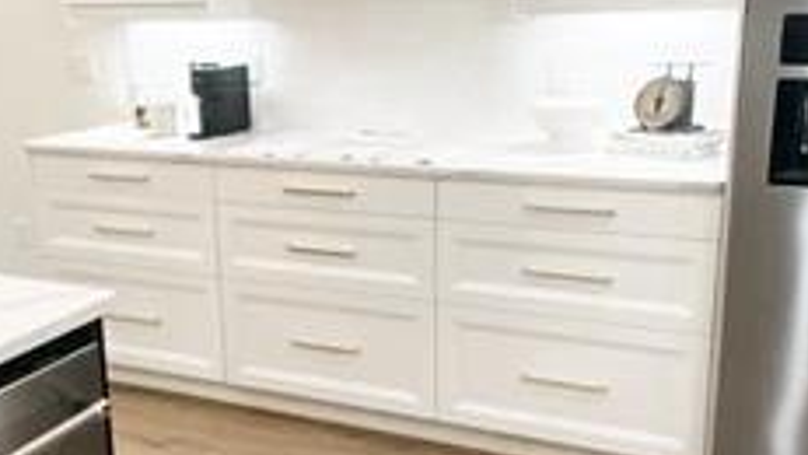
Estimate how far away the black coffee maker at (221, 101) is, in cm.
347.1
